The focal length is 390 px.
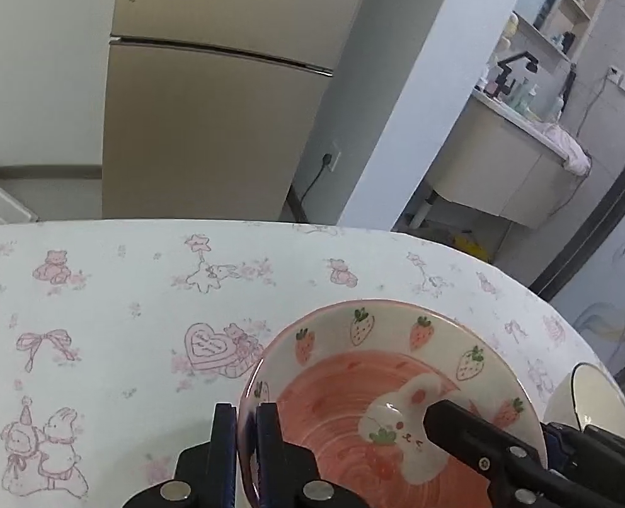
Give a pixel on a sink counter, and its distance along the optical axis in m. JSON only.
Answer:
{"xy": [510, 142], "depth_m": 1.247}

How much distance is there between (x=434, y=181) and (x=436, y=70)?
486mm

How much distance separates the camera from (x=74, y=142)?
1250 millimetres

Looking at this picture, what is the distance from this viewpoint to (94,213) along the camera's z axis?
4.029 feet

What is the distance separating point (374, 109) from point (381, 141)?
0.378 feet

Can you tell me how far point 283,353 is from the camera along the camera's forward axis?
134 mm

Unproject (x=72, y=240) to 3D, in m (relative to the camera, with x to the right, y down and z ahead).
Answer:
(-0.158, -0.014, 0.223)

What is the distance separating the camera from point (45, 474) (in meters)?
0.120

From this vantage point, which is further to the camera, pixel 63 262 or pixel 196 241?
pixel 196 241

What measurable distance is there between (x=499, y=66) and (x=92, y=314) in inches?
72.50

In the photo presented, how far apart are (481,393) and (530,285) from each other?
6.819 feet

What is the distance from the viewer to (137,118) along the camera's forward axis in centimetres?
80.8

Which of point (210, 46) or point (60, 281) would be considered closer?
point (60, 281)

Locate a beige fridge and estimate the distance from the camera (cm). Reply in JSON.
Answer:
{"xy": [233, 79], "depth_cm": 81.6}

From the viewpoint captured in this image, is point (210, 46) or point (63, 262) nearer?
point (63, 262)

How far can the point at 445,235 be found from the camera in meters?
2.106

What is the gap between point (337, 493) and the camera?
7.3 centimetres

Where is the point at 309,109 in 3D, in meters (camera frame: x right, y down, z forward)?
(0.004, -0.366, 0.933)

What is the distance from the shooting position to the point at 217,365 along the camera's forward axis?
20.0 centimetres
